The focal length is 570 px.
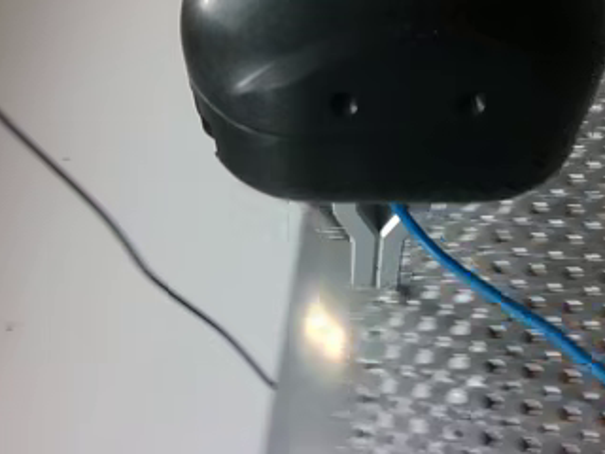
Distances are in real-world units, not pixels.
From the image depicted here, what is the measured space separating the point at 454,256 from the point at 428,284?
0.080 ft

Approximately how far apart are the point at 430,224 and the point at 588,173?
0.100 metres

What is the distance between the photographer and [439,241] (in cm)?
36.0

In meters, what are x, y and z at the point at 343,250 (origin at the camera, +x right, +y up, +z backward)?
(0.027, -0.016, -0.378)

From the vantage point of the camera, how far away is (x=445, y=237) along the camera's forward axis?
359 mm

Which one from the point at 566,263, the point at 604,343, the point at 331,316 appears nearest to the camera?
the point at 604,343

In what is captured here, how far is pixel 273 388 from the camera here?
0.362 metres

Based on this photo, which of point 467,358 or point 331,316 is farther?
point 331,316

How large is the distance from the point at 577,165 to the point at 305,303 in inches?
7.55

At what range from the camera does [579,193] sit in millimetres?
343

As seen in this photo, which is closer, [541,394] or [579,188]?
[541,394]

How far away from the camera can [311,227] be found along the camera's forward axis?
392 mm

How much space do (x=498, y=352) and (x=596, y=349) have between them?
53 mm

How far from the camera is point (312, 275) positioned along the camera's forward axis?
14.95 inches

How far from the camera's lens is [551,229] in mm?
341

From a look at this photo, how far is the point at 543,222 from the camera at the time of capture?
34.4 cm

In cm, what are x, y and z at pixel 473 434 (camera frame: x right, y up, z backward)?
(9.6, -11.7, -31.7)

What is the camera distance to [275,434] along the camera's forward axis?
352 mm

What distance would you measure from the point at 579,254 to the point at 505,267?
0.139 ft

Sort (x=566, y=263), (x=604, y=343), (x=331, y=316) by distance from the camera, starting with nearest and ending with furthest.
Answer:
(x=604, y=343)
(x=566, y=263)
(x=331, y=316)

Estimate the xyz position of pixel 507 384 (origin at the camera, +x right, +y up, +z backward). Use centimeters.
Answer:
(11.7, -9.0, -32.0)

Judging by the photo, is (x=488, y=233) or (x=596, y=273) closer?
(x=596, y=273)

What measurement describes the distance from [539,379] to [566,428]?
0.028 metres
